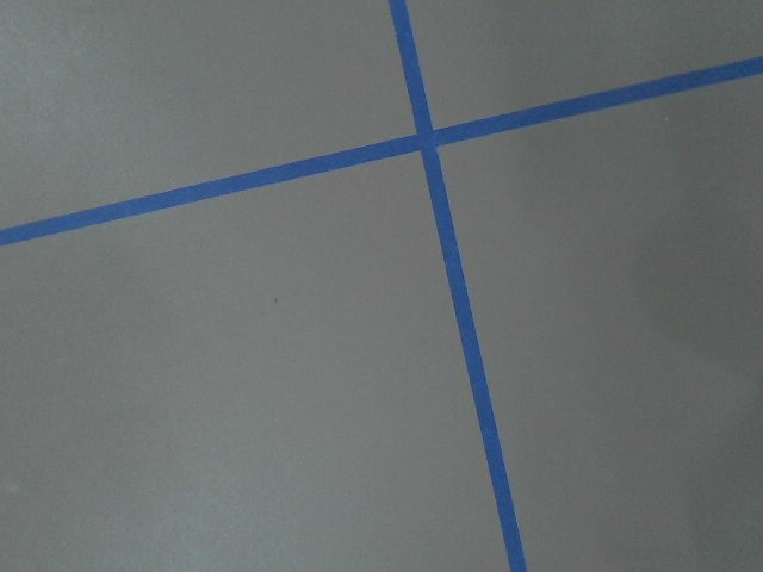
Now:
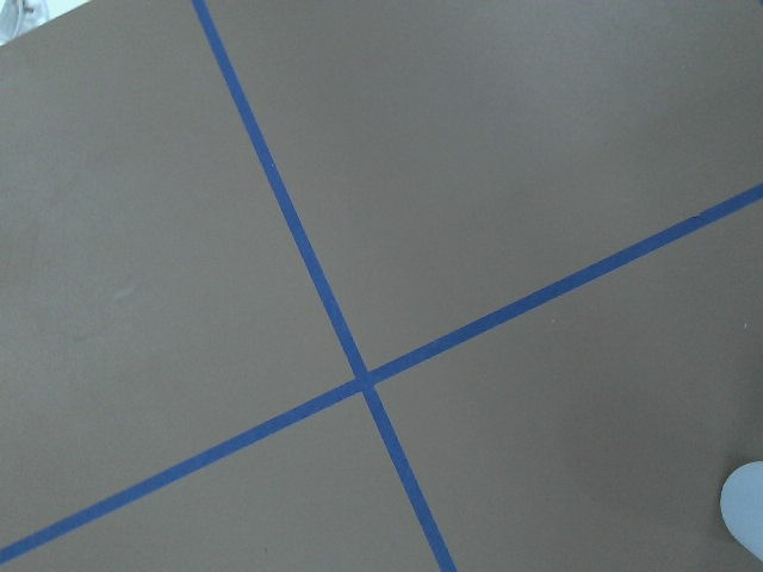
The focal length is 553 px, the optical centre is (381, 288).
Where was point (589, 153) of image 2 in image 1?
out of view
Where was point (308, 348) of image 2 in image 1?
[367, 85]
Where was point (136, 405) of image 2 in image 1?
[147, 108]
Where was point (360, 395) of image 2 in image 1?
[418, 154]
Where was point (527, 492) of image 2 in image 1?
[579, 301]
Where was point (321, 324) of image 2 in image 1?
[389, 59]
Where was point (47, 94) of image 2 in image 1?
out of view
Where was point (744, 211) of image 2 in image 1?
out of view
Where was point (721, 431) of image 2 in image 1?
out of view
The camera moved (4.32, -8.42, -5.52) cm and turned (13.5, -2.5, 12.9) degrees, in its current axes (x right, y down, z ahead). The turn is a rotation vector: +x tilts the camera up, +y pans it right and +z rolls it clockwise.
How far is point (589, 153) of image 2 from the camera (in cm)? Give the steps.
Same point in image 1: out of view, so can't triangulate
Estimated depth ≈ 41.9 cm
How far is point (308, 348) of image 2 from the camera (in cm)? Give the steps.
Same point in image 1: (367, 85)
Lens distortion: small
With the camera's turn undone = (367, 85) rotated by (-13.5, 2.5, -12.9) degrees = (363, 228)
Disparity in y = 228 - 348 = -120 px
Pixels from centre = 228 - 288 = -60 px
Depth = (focal length * move down - pixels from centre * move ahead) / disparity = (553 * (-8.42) - (-60) * (-5.52)) / (-120) = (-4656.26 - 331.2) / (-120) = -4987.46 / (-120) = 41.6 cm
